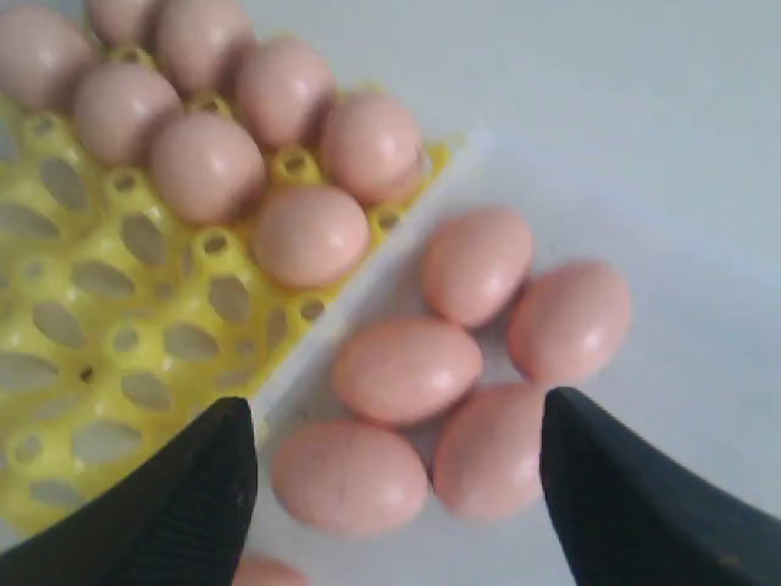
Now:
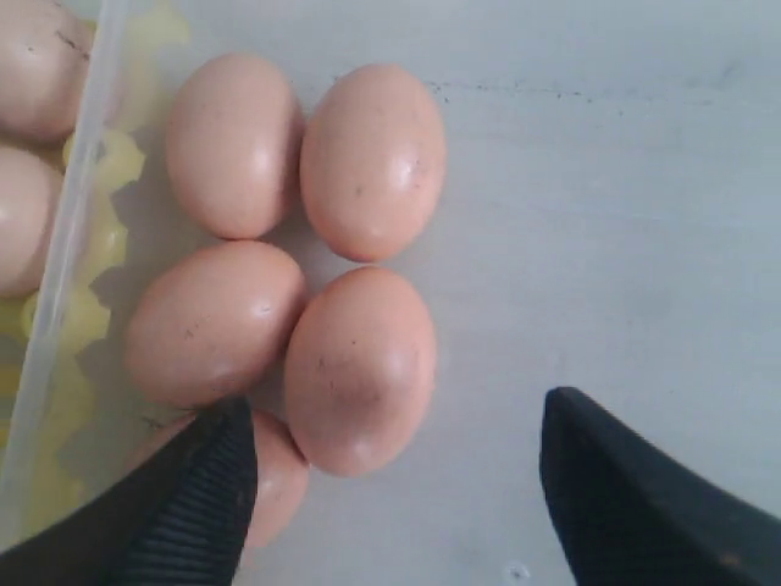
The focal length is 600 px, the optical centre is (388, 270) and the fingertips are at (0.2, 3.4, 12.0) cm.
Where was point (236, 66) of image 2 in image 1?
[506, 217]
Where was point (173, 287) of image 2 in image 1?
[393, 333]
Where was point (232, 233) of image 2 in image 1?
[452, 317]
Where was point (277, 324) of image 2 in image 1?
[452, 394]
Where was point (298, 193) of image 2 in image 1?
[510, 315]
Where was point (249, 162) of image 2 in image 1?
[490, 279]
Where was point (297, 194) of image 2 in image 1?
[507, 315]
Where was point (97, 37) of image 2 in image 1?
[446, 166]
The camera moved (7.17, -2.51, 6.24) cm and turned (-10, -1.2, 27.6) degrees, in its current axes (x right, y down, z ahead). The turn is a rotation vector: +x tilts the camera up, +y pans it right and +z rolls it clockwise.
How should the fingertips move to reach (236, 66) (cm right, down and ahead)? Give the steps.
In image 1: (506, 217)
Lens distortion: small
With the camera's turn undone = (506, 217) rotated by (10, 1.2, -27.6) degrees = (458, 58)
Parallax in x = 458 - 236 = 222 px
Pixels from centre = 458 - 388 = 70 px
Depth = (focal length * move right - pixels from centre * move ahead) / parallax = (600 * 7.17 - 70 * 6.24) / 222 = (4302 - 436.8) / 222 = 3865.2 / 222 = 17.4 cm
Right of the camera = (x - centre x) * depth / focal length = (236 - 388) * 17.4 / 600 = -4.4 cm
Down from the camera = (y - centre y) * depth / focal length = (66 - 270) * 17.4 / 600 = -5.9 cm
Offset = (right, down, depth) - fingertips = (-4.4, -5.9, 17.4) - (0.2, 3.4, 12.0) = (-4.6, -9.3, 5.4) cm
If I closed now, would that point be between the fingertips? no
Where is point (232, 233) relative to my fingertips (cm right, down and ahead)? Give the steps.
In image 1: (452, 317)
Lens distortion: small
With the camera's turn undone = (452, 317) rotated by (10, 1.2, -27.6) degrees = (454, 178)
Parallax in x = 454 - 232 = 222 px
Pixels from centre = 454 - 388 = 66 px
Depth = (focal length * move right - pixels from centre * move ahead) / parallax = (600 * 7.17 - 66 * 6.24) / 222 = (4302 - 411.84) / 222 = 3890.16 / 222 = 17.5 cm
Right of the camera = (x - centre x) * depth / focal length = (232 - 388) * 17.5 / 600 = -4.5 cm
Down from the camera = (y - centre y) * depth / focal length = (233 - 270) * 17.5 / 600 = -1.1 cm
Offset = (right, down, depth) - fingertips = (-4.5, -1.1, 17.5) - (0.2, 3.4, 12.0) = (-4.7, -4.5, 5.5) cm
If I closed now, would that point be between the fingertips? no
